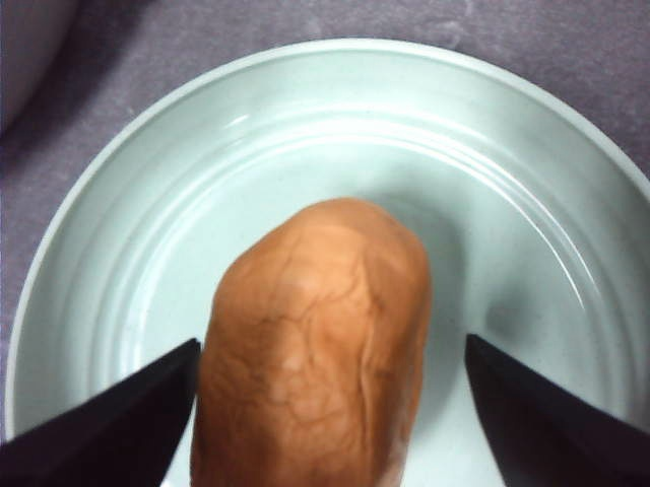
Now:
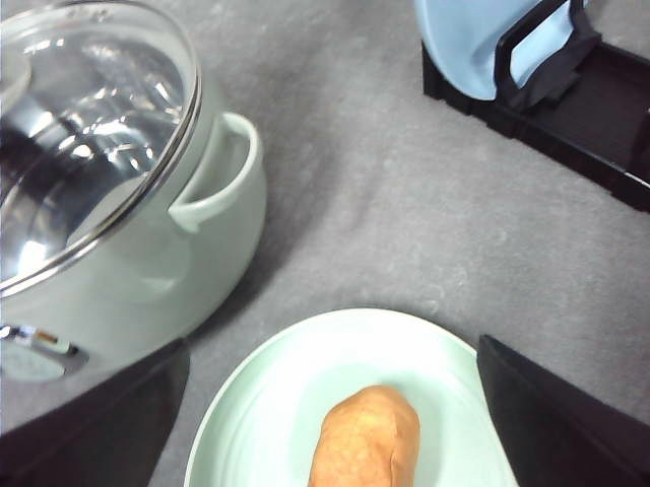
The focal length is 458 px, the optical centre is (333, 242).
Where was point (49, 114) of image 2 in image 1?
out of view
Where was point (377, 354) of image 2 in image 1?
[340, 142]
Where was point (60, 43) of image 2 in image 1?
out of view
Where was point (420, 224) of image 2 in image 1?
out of view
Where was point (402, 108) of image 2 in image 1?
out of view
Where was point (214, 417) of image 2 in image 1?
[42, 286]
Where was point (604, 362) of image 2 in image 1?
out of view
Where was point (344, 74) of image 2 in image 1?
out of view
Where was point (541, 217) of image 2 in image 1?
out of view
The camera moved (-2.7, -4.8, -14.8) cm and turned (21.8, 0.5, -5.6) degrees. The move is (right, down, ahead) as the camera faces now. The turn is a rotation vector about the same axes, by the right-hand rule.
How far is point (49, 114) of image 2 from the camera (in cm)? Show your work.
In image 1: out of view, so can't triangulate
Depth by eye ≈ 36.6 cm
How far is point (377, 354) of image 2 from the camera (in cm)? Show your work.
In image 1: (340, 142)
Lens distortion: small
Corrected for the turn = (340, 142) rotated by (-21.8, -0.5, 5.6) degrees = (337, 319)
Shift in x = 337 - 377 = -40 px
Pixels from centre = 337 - 333 = 4 px
Depth = (focal length * move right - pixels from centre * move ahead) / shift = (458 * (-2.7) - 4 * (-14.8)) / (-40) = (-1236.6 - (-59.2)) / (-40) = -1177.4 / (-40) = 29.4 cm
